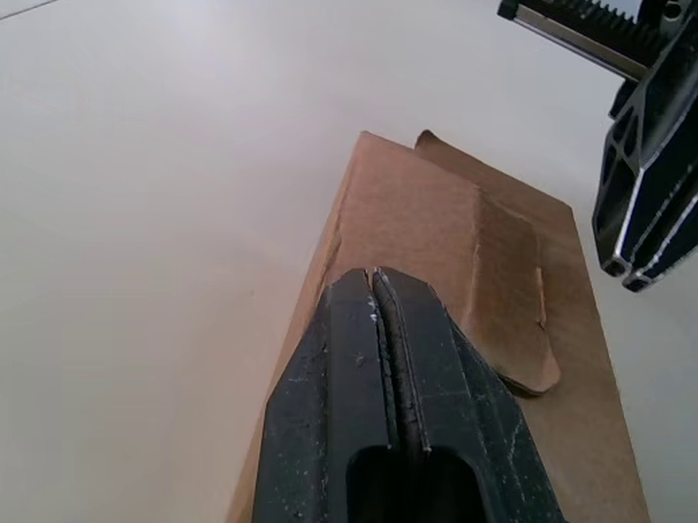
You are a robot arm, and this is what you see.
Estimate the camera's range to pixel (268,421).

2.5 inches

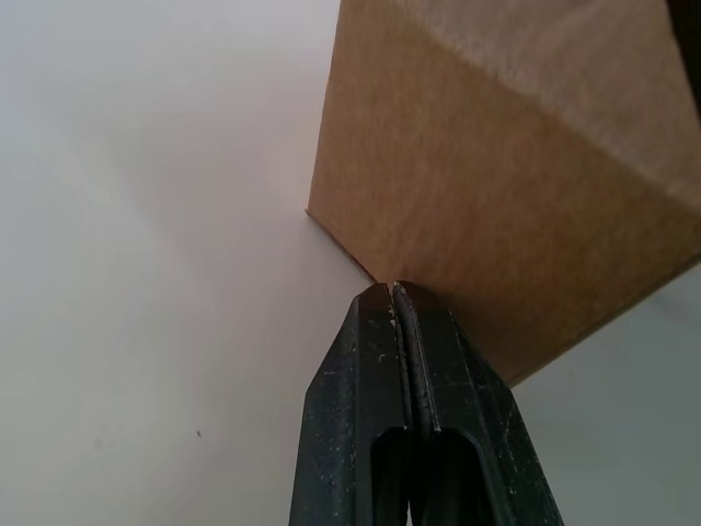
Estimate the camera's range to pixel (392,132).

3.0 inches

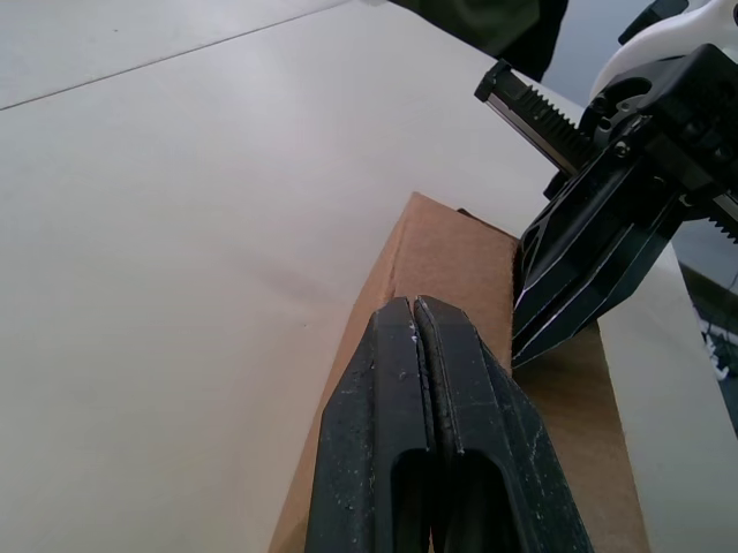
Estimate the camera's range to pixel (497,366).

2.8 inches

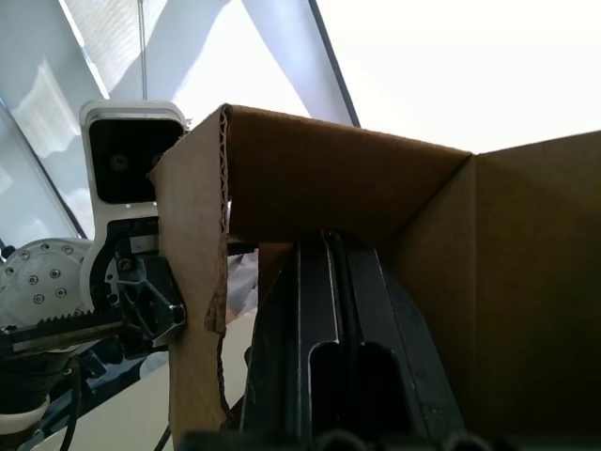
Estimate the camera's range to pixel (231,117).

2.8 inches

